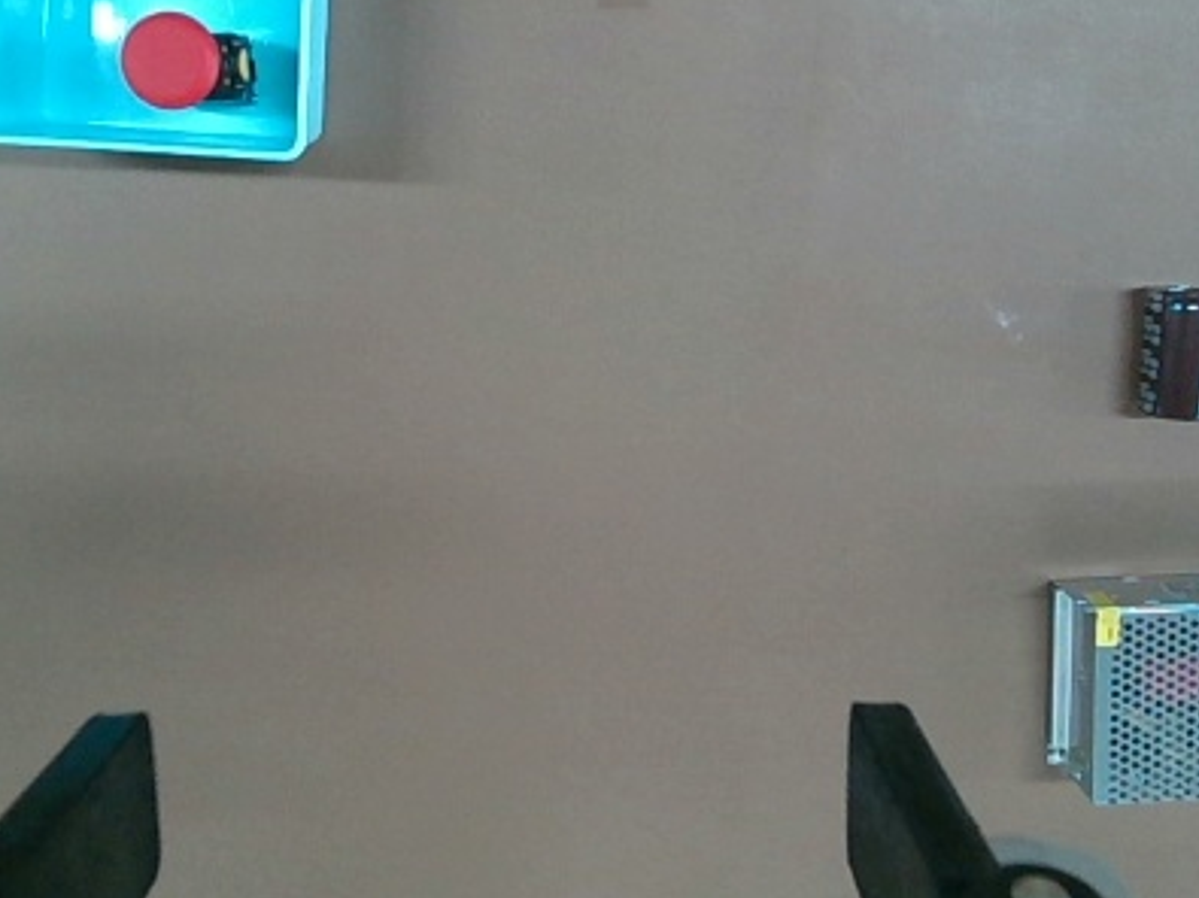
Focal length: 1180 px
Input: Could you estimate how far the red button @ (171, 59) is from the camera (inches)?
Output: Estimated at 18.2 inches.
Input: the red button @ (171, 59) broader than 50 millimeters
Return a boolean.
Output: false
